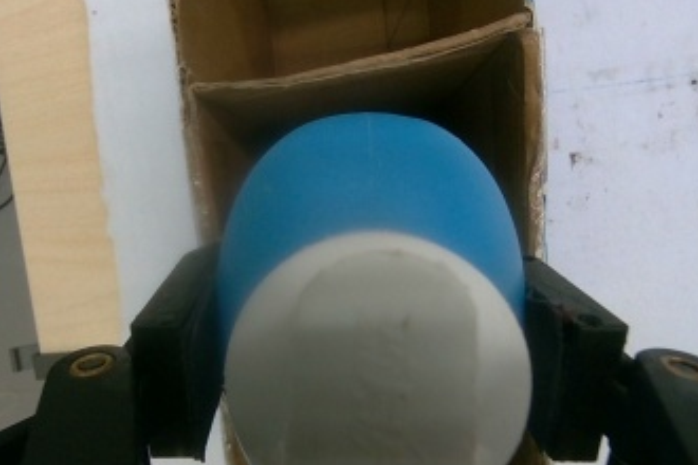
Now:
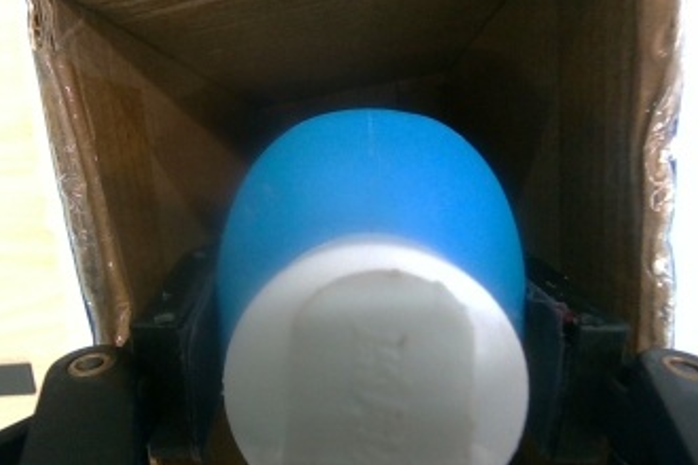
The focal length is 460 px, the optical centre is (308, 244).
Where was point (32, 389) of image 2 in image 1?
hidden
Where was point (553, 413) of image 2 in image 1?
on the gripper
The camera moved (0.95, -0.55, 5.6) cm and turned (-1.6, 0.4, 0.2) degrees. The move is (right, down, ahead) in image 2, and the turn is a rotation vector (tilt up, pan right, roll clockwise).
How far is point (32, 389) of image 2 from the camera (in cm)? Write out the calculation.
Same point in image 1: hidden, so can't triangulate
Depth by eye ≈ 30.9 cm
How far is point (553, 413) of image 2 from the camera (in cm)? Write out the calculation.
Same point in image 1: it moves with the camera, so can't triangulate
Depth by eye ≈ 7.4 cm
